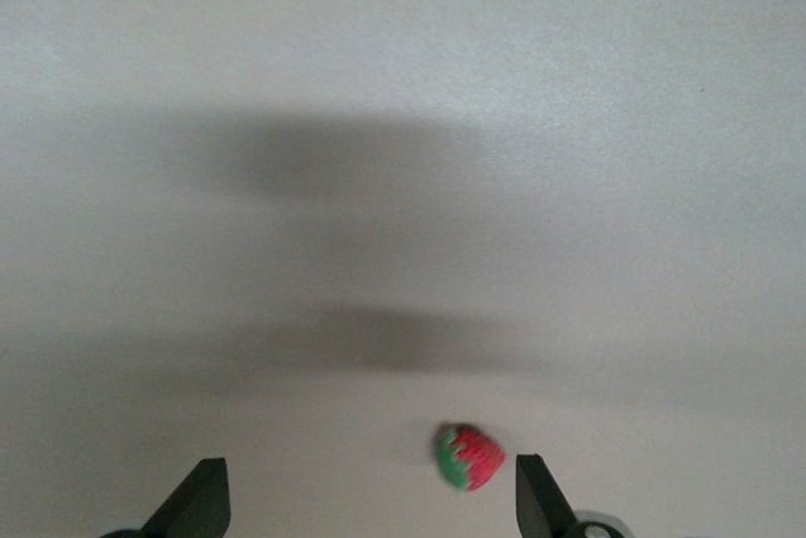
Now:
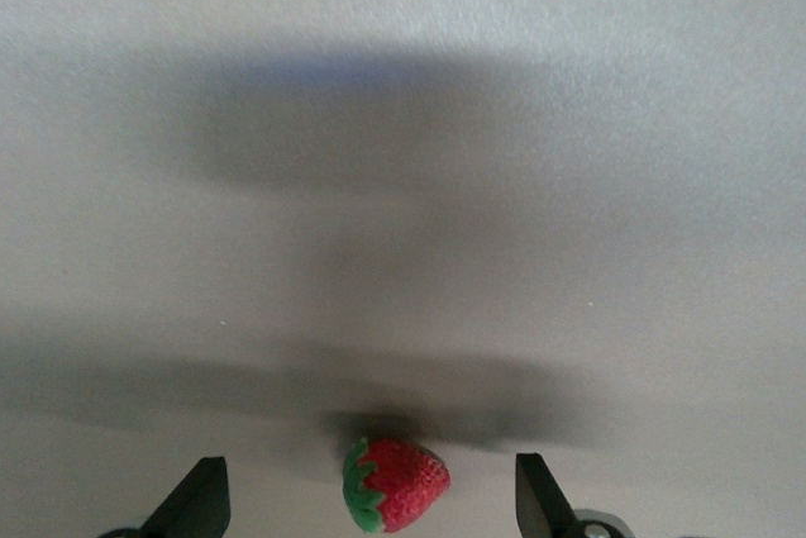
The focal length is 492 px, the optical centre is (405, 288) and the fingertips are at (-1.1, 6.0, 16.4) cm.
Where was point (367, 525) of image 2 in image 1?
[459, 484]
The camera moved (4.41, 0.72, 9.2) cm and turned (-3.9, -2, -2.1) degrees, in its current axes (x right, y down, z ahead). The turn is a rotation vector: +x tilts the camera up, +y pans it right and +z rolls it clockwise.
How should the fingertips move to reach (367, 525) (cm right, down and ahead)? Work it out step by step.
In image 1: (459, 484)
Lens distortion: small
Corrected for the turn = (459, 484) rotated by (3.9, 2, 2.1) degrees = (468, 449)
Shift in x = 468 - 367 = 101 px
Pixels from centre = 468 - 405 = 63 px
Depth = (focal length * move right - pixels from centre * move ahead) / shift = (492 * 4.41 - 63 * 9.2) / 101 = (2169.72 - 579.6) / 101 = 1590.12 / 101 = 15.7 cm
Right of the camera = (x - centre x) * depth / focal length = (367 - 405) * 15.7 / 492 = -1.2 cm
Down from the camera = (y - centre y) * depth / focal length = (525 - 288) * 15.7 / 492 = 7.6 cm
From the fingertips = (right, down, depth) - fingertips = (-1.2, 7.6, 15.7) - (-1.1, 6.0, 16.4) = (-0.1, 1.6, -0.7) cm
Is that point where the fingertips would close? maybe
